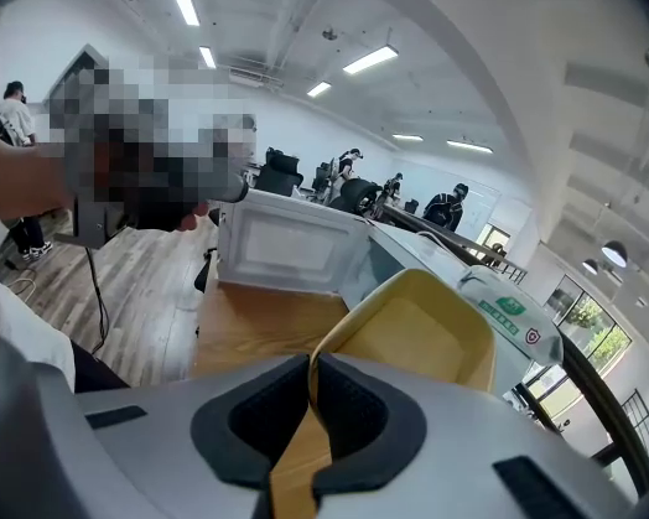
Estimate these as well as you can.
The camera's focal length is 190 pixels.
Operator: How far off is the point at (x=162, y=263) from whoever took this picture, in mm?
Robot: 1402 mm
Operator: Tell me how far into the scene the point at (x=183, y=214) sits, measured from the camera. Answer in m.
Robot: 0.154 m
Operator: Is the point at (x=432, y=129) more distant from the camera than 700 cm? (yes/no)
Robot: no
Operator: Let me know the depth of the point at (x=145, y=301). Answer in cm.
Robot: 102.7 cm
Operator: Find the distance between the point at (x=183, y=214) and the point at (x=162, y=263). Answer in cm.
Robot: 184.6 cm
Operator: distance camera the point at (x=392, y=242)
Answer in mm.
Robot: 407 mm
